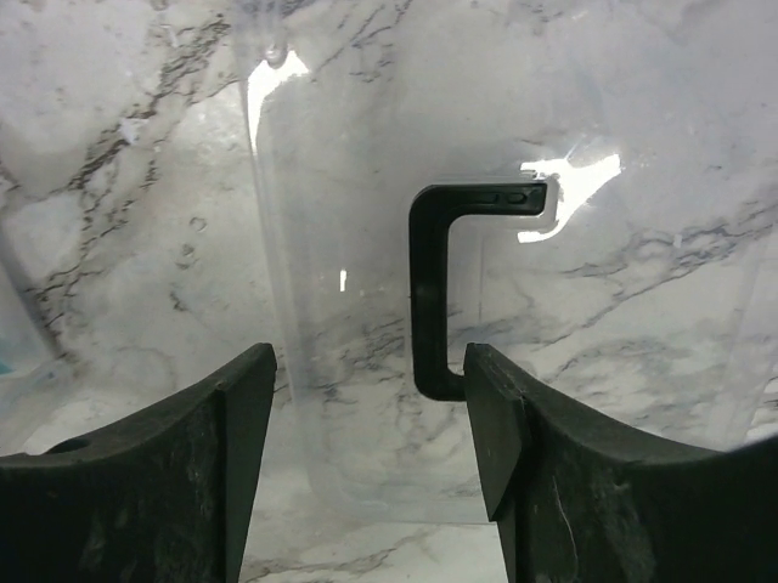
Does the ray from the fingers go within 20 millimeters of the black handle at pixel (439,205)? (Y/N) N
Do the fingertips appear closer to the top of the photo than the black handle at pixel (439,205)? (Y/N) N
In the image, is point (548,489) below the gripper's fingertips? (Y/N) Y
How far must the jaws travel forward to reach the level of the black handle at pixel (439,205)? 0.045 meters
